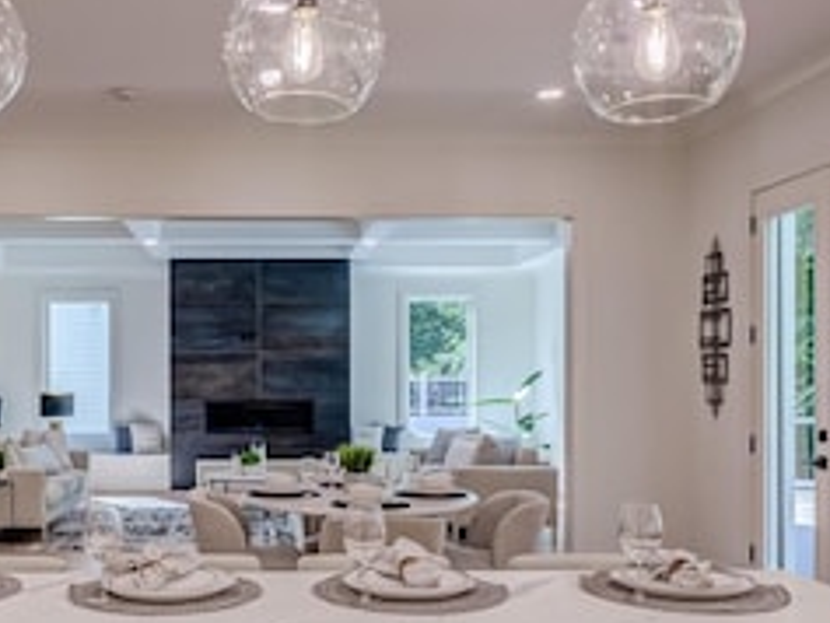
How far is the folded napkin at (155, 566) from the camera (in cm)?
188.5
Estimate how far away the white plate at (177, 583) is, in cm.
181.7
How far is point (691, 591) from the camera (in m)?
1.810
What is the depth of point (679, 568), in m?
1.860
